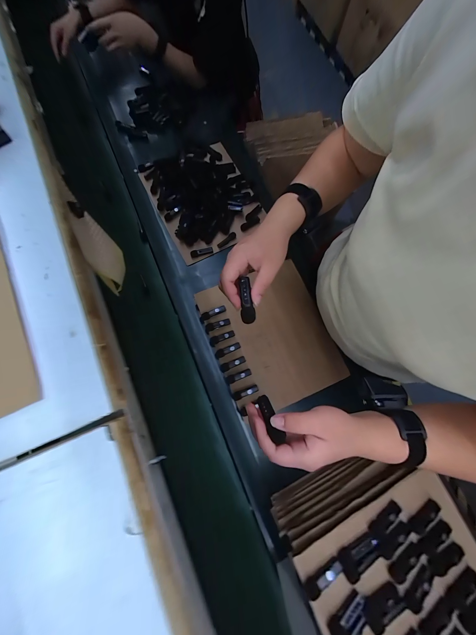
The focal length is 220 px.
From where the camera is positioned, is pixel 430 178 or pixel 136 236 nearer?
pixel 430 178

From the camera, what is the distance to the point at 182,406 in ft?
1.85

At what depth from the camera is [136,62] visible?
0.70 metres

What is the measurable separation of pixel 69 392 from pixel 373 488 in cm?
53.9

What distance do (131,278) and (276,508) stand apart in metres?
0.63

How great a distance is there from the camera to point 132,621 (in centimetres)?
13.4

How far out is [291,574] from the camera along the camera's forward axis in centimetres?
46.0

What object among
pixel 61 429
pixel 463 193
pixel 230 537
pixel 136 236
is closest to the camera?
pixel 61 429

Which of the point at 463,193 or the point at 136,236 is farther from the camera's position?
the point at 136,236

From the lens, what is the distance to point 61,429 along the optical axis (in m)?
0.14

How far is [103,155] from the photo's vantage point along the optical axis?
65.9 cm

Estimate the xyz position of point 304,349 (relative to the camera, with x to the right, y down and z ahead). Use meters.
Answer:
(0.166, 0.078, 0.579)

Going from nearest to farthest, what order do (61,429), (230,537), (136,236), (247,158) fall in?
1. (61,429)
2. (230,537)
3. (136,236)
4. (247,158)

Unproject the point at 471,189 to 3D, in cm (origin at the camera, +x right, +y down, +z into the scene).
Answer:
(17.2, -9.6, 16.9)

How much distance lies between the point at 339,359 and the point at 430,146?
1.536 ft

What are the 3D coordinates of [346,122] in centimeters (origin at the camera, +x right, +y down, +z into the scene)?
(12.8, -23.4, 26.5)

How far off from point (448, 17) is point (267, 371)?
54.6cm

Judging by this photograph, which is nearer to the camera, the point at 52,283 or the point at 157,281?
the point at 52,283

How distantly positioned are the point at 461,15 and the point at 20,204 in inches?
13.43

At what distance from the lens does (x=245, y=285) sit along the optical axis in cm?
30.2

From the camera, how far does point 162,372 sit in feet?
1.83

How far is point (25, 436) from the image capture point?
0.14 metres

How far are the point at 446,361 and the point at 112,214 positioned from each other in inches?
29.24
